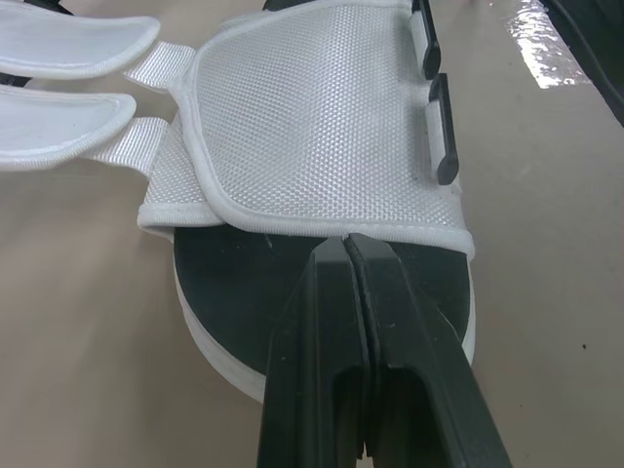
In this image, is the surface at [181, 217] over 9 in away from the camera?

No

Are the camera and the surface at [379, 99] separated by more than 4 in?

Yes

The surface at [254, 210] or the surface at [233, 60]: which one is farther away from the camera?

The surface at [233, 60]

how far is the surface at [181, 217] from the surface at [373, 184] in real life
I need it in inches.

2.4 in

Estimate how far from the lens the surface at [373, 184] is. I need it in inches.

4.6 in

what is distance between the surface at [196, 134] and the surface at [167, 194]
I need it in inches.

0.9 in

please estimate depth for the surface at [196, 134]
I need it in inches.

5.2 in

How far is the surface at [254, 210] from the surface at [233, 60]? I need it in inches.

2.6 in

